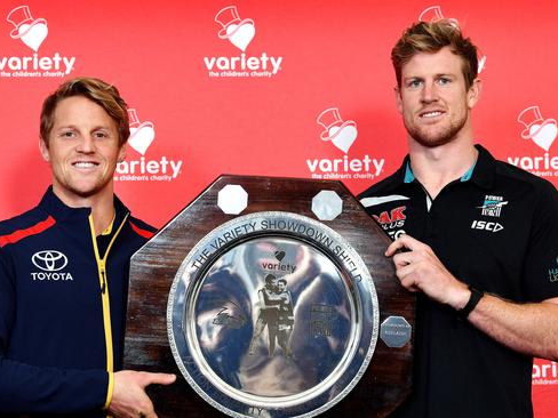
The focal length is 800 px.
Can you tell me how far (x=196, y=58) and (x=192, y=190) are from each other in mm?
500

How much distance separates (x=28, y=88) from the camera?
2954mm

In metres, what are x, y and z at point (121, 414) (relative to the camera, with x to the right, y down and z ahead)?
(-0.35, 0.46, 1.78)

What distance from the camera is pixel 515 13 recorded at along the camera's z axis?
10.2ft

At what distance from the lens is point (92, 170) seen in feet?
6.66

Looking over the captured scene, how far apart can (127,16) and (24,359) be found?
1.56 metres

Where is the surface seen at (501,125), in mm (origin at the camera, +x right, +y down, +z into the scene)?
(847, -320, 3076)

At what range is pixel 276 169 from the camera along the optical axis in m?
3.02

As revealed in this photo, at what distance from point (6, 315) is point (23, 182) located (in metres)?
1.17

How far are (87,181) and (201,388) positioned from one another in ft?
2.05

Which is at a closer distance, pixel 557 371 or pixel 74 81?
pixel 74 81

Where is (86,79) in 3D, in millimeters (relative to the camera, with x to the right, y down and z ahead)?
(-503, -339, 2072)

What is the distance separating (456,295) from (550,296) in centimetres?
30

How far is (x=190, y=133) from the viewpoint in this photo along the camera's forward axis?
2997 millimetres

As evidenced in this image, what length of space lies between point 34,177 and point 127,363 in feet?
4.63

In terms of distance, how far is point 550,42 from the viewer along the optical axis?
10.1 ft

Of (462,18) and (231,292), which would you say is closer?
(231,292)

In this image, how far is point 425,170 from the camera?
218 centimetres

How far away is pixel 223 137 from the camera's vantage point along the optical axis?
9.86 ft

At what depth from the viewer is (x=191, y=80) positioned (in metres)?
3.01

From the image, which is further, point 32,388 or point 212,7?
point 212,7
